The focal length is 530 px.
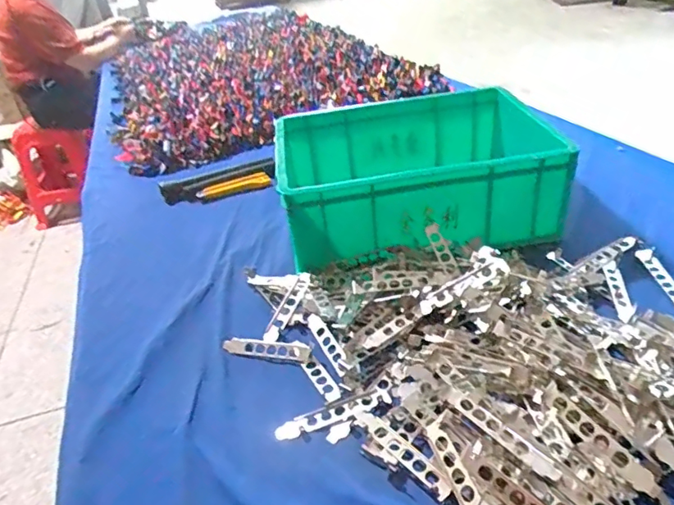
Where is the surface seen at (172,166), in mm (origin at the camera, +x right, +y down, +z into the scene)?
(-368, -193, 1186)

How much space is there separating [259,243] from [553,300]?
461mm

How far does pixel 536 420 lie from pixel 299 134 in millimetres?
620

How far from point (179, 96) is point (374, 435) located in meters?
1.309

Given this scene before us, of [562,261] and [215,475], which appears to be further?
[562,261]

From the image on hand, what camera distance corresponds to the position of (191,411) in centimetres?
57.9

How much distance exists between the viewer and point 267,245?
0.874m

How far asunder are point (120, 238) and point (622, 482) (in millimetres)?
823

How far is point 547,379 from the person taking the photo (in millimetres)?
526

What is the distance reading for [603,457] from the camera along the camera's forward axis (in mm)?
460

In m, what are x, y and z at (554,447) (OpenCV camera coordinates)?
(0.194, 0.174, 0.473)

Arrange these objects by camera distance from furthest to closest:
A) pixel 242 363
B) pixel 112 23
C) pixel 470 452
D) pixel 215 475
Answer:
pixel 112 23
pixel 242 363
pixel 215 475
pixel 470 452

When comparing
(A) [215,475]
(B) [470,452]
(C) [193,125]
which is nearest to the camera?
(B) [470,452]

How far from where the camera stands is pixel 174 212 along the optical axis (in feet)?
3.322

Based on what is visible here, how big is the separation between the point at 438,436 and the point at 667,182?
707mm

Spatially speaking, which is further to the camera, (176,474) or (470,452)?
(176,474)

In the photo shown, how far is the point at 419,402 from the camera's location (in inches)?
20.70

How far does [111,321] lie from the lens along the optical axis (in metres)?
0.727

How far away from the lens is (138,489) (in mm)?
514

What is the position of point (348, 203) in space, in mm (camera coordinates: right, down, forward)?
(16, -66, 713)

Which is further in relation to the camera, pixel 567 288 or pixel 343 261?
pixel 343 261

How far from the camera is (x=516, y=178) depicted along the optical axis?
71.4 centimetres

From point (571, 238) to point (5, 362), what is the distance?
6.145ft
